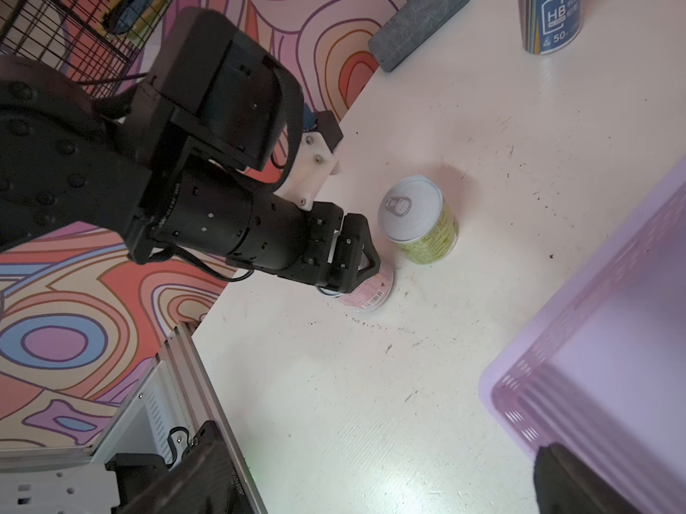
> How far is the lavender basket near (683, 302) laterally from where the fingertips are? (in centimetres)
right 23.9 cm
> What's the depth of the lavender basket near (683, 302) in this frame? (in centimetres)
about 25.6 cm
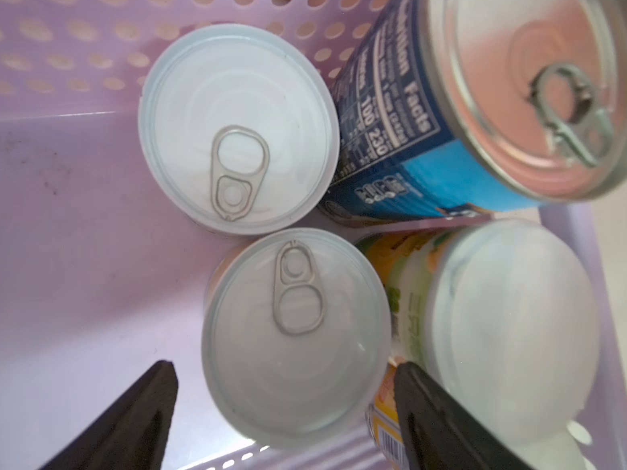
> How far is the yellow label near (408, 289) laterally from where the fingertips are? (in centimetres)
right 5.0 cm
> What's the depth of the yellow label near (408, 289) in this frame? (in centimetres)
about 10.9 cm
